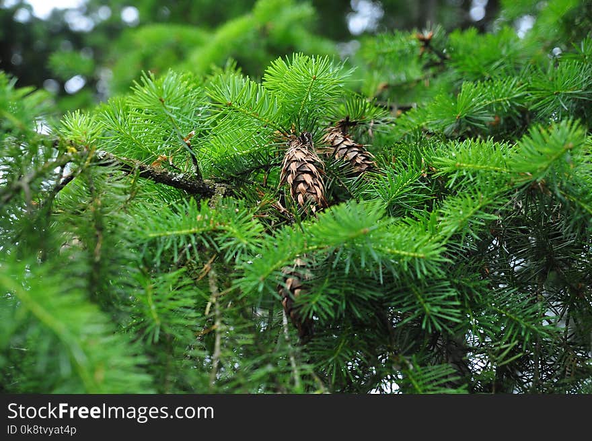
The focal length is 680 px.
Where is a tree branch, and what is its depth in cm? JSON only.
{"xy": [158, 175], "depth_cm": 56.1}
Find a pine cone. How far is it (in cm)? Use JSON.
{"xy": [304, 174], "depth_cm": 55.8}
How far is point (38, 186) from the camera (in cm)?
50.2
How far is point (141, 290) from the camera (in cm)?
48.7
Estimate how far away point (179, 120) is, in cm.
56.9
